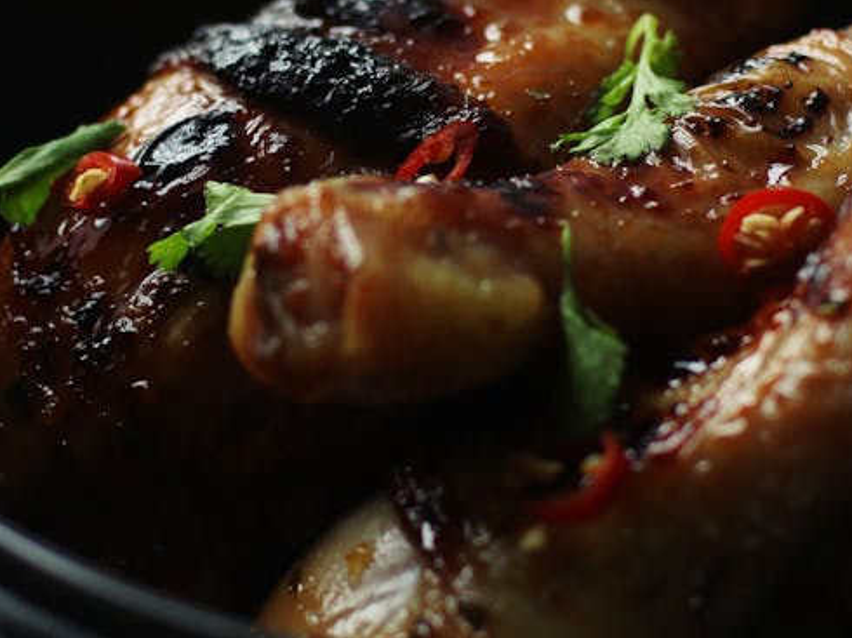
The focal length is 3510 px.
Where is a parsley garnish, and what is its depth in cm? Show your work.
Position in the image: (586, 355)
Edge pixels: (565, 221), (597, 430)
Span in pixels = sqrt((597 - 565)**2 + (430 - 221)**2) = 211 px
True span ~ 2.4 cm
Distance from the camera = focal length * true span / span in pixels = 3510 * 2.4 / 211 = 39.9 cm
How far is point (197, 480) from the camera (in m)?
0.428
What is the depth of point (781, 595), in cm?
39.8
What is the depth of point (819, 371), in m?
0.386
